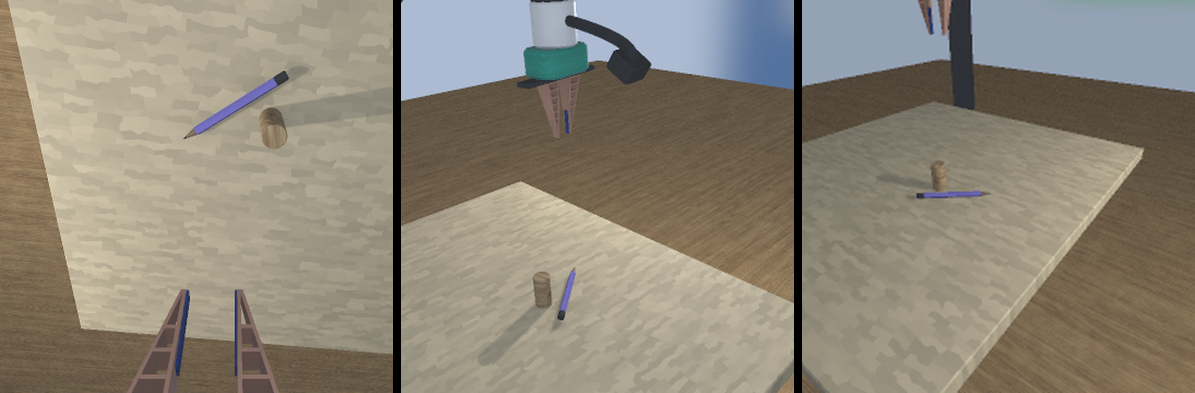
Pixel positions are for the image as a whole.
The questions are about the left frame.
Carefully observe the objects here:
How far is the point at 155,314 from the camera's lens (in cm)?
60.5

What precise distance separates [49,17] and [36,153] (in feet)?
3.425

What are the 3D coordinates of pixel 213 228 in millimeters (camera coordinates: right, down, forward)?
(26, 46, 484)

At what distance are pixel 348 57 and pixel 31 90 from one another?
0.352 metres

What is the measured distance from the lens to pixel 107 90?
15.44 inches

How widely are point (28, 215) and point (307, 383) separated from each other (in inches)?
71.47

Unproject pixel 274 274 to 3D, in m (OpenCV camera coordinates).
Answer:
(0.125, 0.124, 0.521)

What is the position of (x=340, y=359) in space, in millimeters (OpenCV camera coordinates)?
(825, 935, 1833)

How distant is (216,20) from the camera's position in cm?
33.7

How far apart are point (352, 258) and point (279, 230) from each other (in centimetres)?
12.7

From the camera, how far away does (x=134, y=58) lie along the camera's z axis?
14.50 inches

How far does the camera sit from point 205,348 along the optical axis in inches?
74.34

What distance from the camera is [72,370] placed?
83.86 inches

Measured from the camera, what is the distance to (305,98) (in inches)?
14.42

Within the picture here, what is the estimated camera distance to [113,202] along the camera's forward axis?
0.478 meters

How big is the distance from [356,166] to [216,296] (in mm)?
309

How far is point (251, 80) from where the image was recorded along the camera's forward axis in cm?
36.4
